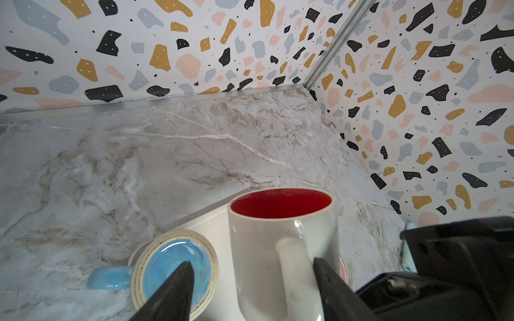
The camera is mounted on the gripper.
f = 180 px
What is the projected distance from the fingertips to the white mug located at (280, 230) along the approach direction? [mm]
Along where the gripper points, the separation between its tips and the white mug located at (280, 230) is 15 mm.
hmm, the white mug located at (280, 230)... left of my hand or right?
Compared with the jaws, the white mug located at (280, 230) is off to the right.
